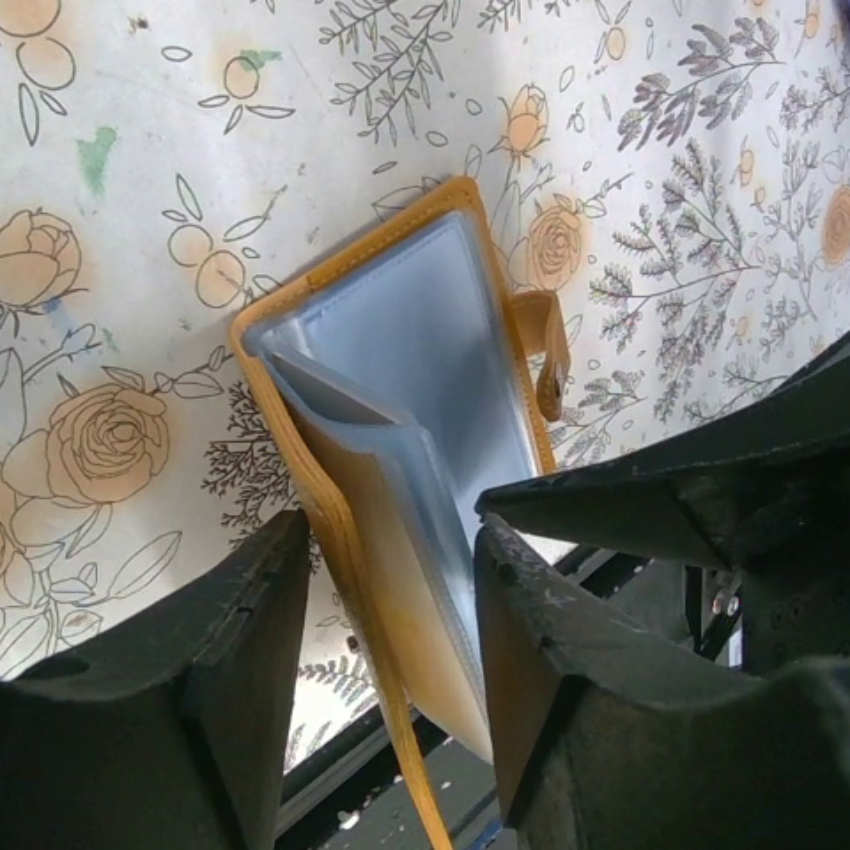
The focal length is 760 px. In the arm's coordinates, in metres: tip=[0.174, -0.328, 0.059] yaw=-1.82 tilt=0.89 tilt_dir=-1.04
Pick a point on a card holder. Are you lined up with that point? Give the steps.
Card holder: at (381, 349)
Where the gripper would land if it went straight down: (387, 529)
Error right in the picture ~ 0.030 m
Error up in the picture ~ 0.026 m
Picture right, in the arm's axes = (cos(yaw), sin(yaw)) = (cos(-1.82), sin(-1.82)) = (-0.247, -0.969)
Picture up, in the arm's axes = (-sin(yaw), cos(yaw)) = (0.969, -0.247)
Move = error right * picture right + error up * picture up = 0.030 * (-0.247, -0.969) + 0.026 * (0.969, -0.247) = (0.018, -0.035) m
Goal = tip + move = (0.174, -0.328) + (0.018, -0.035) = (0.192, -0.363) m
Length of the move = sqrt(0.018**2 + (-0.035)**2) = 0.039 m
Lined up (within 0.02 m)? 0.039 >= 0.02, so no
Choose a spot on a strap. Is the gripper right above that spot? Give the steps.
Strap: at (537, 305)
Where the gripper would land if it went straight down: (387, 529)
Error right in the picture ~ 0.084 m
Error up in the picture ~ 0.034 m
Picture right, in the arm's axes = (cos(yaw), sin(yaw)) = (cos(-1.82), sin(-1.82)) = (-0.247, -0.969)
Picture up, in the arm's axes = (-sin(yaw), cos(yaw)) = (0.969, -0.247)
Move = error right * picture right + error up * picture up = 0.084 * (-0.247, -0.969) + 0.034 * (0.969, -0.247) = (0.012, -0.090) m
Goal = tip + move = (0.174, -0.328) + (0.012, -0.090) = (0.186, -0.418) m
Length of the move = sqrt(0.012**2 + (-0.090)**2) = 0.091 m
Lined up (within 0.02 m)? 0.091 >= 0.02, so no
